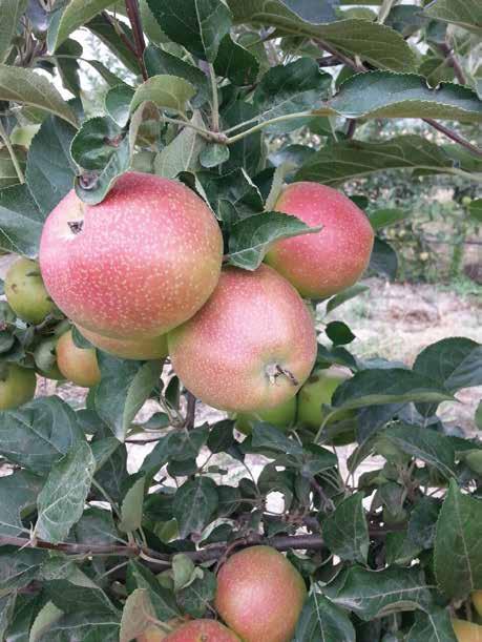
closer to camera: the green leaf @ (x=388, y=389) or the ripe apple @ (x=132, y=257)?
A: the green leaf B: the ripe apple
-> B
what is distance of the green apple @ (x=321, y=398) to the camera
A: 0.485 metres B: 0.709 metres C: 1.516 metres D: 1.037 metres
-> B
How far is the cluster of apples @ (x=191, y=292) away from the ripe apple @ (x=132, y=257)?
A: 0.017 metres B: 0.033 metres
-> B
